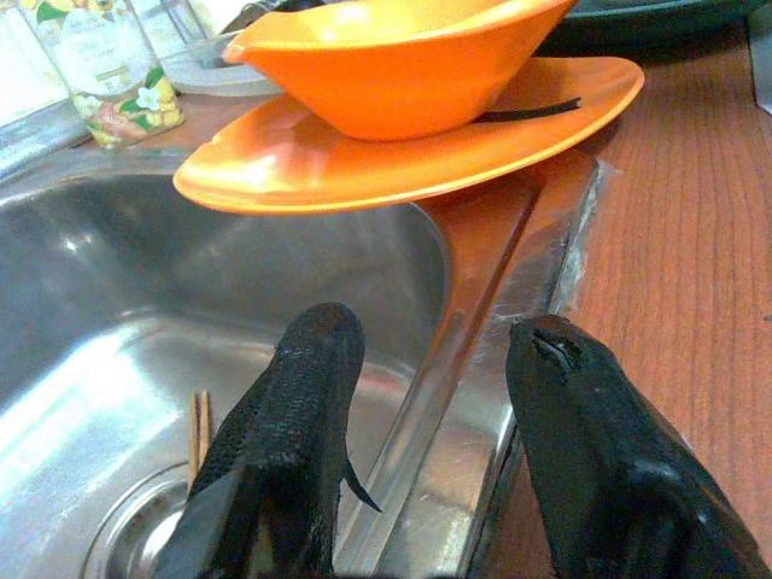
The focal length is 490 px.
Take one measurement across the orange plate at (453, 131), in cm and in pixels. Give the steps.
True size ≈ 20.0 cm
Endpoints: (175, 173), (624, 107)
Size in pixels = √((624 − 175)² + (173 − 107)²) = 454 px
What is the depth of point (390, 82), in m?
0.195
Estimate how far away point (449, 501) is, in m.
0.112
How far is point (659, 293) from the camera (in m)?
0.152
